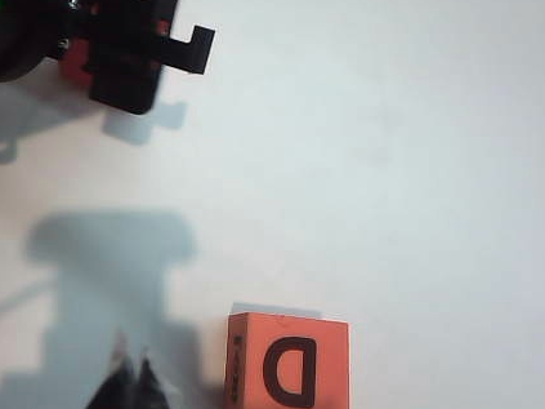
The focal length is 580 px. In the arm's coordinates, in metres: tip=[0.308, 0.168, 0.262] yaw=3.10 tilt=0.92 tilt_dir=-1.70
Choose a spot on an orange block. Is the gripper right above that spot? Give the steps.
Orange block: pixel (289, 363)
Where the gripper would land: (121, 371)
Gap right in the picture: about 0.078 m
Gap up in the picture: about 0.006 m
Picture right, in the arm's axes = (cos(yaw), sin(yaw)) = (cos(3.10), sin(3.10)) = (-0.999, 0.042)
Picture up, in the arm's axes = (-sin(yaw), cos(yaw)) = (-0.042, -0.999)
Move = gap right * picture right + gap up * picture up = 0.078 * (-0.999, 0.042) + 0.006 * (-0.042, -0.999) = (-0.078, -0.003) m
Goal = tip + move = (0.308, 0.168) + (-0.078, -0.003) = (0.230, 0.165) m
Distance to move = sqrt((-0.078)^2 + (-0.003)^2) = 0.078 m
Lined up (within 0.02 m)? 0.078 >= 0.02, so no
